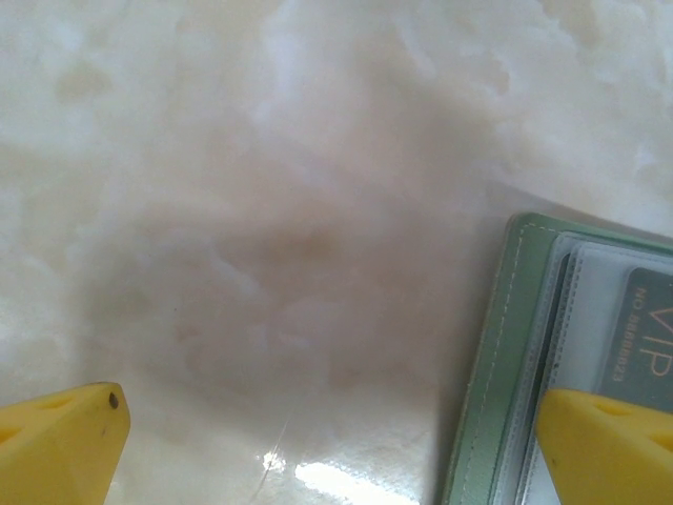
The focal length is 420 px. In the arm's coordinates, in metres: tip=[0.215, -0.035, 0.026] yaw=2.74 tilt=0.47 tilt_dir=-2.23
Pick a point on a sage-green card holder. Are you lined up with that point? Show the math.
Sage-green card holder: at (580, 315)
Spot straight below the gripper: (324, 384)
Gap right in the image ≈ 0.065 m
Gap up in the image ≈ 0.019 m
Image right, in the arm's axes = (cos(yaw), sin(yaw)) = (cos(2.74), sin(2.74)) = (-0.920, 0.391)
Image up, in the arm's axes = (-sin(yaw), cos(yaw)) = (-0.391, -0.920)
Move = gap right × image right + gap up × image up = 0.065 × (-0.920, 0.391) + 0.019 × (-0.391, -0.920) = (-0.067, 0.008) m
Goal = tip + move = (0.215, -0.035) + (-0.067, 0.008) = (0.148, -0.027) m
Distance to move = √((-0.067)² + 0.008²) = 0.067 m
Lined up (within 0.02 m)? 0.067 ≥ 0.02, so no
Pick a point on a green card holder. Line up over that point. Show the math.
Green card holder: at (508, 355)
Spot straight below the gripper: (324, 384)
Gap right in the image ≈ 0.048 m
Gap up in the image ≈ 0.008 m
Image right, in the arm's axes = (cos(yaw), sin(yaw)) = (cos(2.74), sin(2.74)) = (-0.920, 0.391)
Image up, in the arm's axes = (-sin(yaw), cos(yaw)) = (-0.391, -0.920)
Move = gap right × image right + gap up × image up = 0.048 × (-0.920, 0.391) + 0.008 × (-0.391, -0.920) = (-0.047, 0.011) m
Goal = tip + move = (0.215, -0.035) + (-0.047, 0.011) = (0.168, -0.024) m
Distance to move = √((-0.047)² + 0.011²) = 0.048 m
Lined up before moving (within 0.02 m)? 0.048 ≥ 0.02, so no
